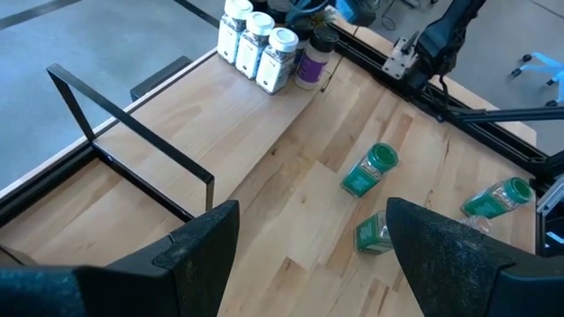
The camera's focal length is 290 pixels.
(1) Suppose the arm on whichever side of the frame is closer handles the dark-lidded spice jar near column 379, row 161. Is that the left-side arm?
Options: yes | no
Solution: no
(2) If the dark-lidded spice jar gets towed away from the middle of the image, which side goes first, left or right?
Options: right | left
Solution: right
